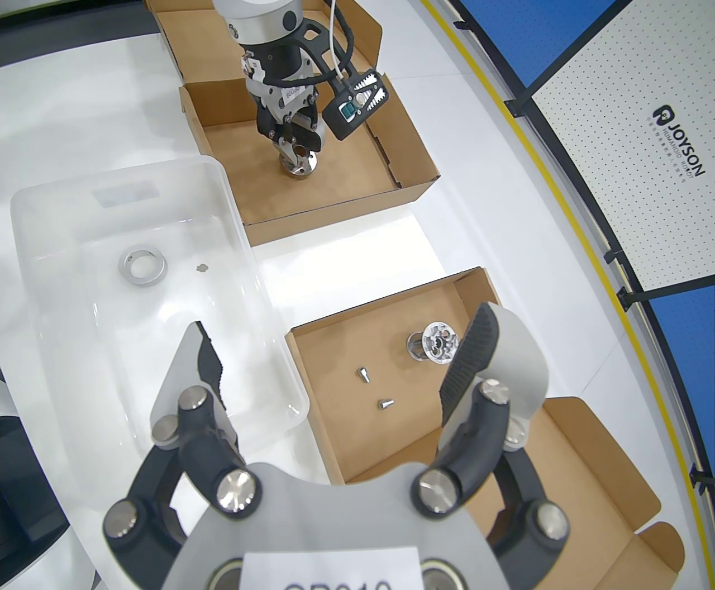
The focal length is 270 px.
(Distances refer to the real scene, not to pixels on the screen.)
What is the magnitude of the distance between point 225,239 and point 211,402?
0.327 metres

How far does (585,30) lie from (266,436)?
2.227 metres

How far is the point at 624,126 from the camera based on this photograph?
1.305 metres

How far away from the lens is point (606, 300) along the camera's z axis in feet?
5.238

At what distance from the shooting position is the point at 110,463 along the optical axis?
10.64 inches

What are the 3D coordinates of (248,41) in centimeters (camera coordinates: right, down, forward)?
(-9.4, -24.3, 24.4)

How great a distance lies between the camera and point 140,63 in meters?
0.384

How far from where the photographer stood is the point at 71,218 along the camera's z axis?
0.290 metres

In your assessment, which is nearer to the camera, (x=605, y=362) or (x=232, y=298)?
(x=232, y=298)

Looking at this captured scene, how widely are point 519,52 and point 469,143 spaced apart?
0.720 metres

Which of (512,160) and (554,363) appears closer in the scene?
(554,363)

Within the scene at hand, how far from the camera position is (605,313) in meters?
1.561

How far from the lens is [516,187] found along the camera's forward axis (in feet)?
5.048

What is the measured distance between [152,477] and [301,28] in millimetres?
361

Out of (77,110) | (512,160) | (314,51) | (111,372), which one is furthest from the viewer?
(512,160)

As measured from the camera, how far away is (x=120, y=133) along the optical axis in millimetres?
353

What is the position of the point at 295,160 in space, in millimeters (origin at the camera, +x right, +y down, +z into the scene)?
(-76, -195, 394)
